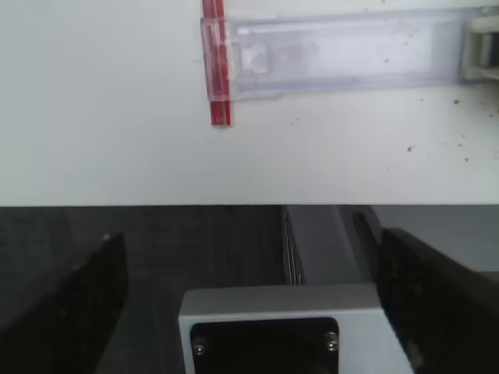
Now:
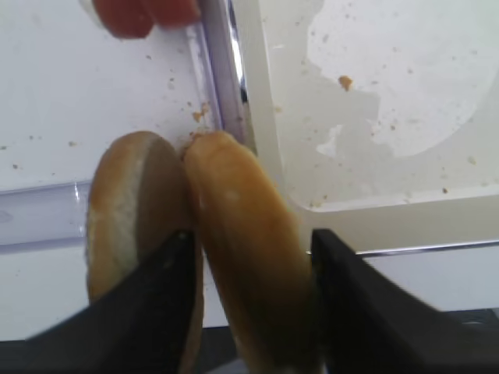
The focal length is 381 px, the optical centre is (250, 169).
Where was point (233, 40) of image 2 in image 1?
out of view
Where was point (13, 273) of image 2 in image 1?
[292, 120]
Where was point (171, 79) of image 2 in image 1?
out of view
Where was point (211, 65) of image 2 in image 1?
out of view
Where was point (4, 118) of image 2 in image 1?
out of view
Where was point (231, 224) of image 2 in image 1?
out of view
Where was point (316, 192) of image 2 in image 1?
out of view
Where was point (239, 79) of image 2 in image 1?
out of view
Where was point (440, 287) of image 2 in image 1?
out of view
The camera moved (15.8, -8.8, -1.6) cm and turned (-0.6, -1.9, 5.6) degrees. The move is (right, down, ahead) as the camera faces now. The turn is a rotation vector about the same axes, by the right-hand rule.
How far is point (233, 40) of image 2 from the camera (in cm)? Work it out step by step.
Same point in image 1: out of view, so can't triangulate
Estimated depth: about 15.6 cm
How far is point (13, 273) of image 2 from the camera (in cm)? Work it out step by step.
Same point in image 1: (292, 120)
Lens distortion: small
With the camera's turn undone = (292, 120) rotated by (0.6, 1.9, -5.6) degrees = (300, 111)
Shift in x = 300 - 13 = 287 px
Pixels from centre = 300 - 250 = 50 px
Depth = (focal length * move right - pixels from centre * move ahead) / shift = (381 * 15.8 - 50 * (-1.6)) / 287 = (6019.8 - (-80)) / 287 = 6099.8 / 287 = 21.3 cm
